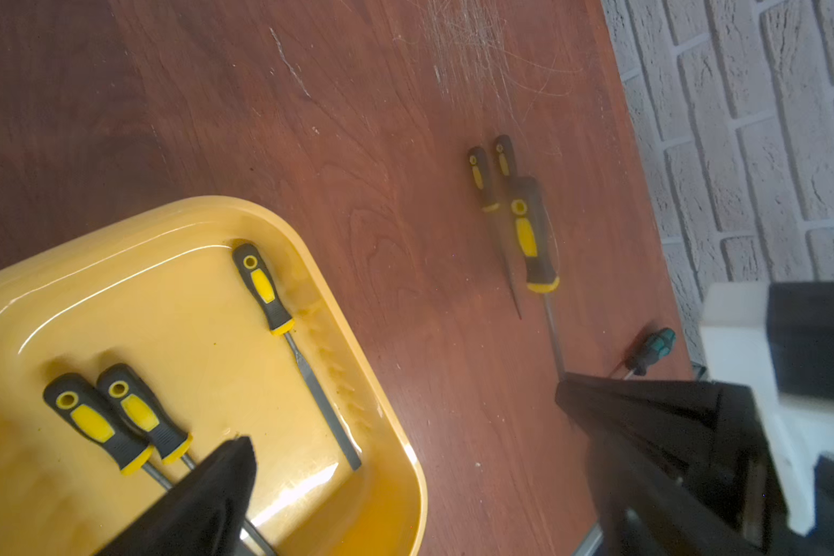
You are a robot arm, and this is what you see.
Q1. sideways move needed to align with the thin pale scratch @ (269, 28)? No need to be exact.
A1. 120 mm left.

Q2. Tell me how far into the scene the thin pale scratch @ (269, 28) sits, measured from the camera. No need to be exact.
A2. Around 277 mm.

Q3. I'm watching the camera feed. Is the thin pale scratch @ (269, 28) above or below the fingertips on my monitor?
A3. Above.

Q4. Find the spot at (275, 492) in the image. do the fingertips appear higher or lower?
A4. Higher.

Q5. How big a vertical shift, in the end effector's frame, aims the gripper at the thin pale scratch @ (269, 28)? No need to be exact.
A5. 101 mm up.

